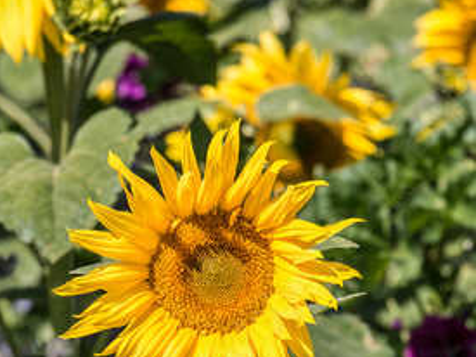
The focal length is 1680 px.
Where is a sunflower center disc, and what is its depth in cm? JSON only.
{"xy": [213, 272], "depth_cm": 86.6}
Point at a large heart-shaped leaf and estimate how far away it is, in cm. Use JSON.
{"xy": [42, 181], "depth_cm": 105.3}
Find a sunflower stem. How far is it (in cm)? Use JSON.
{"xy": [57, 276], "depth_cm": 112.5}
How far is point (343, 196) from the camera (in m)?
1.351
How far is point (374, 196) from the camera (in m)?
1.347
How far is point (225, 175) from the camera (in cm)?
84.1
